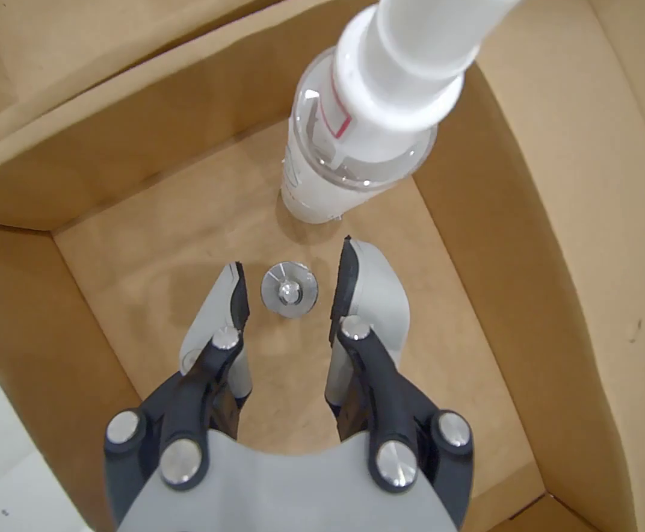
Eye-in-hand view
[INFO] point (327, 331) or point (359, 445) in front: point (359, 445)
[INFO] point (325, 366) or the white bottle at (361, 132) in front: white bottle at (361, 132)
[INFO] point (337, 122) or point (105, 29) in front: point (337, 122)
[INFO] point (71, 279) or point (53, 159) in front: point (53, 159)
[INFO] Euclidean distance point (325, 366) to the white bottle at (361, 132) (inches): 5.7
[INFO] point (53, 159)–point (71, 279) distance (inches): 3.0
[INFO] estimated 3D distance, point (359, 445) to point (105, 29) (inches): 9.4
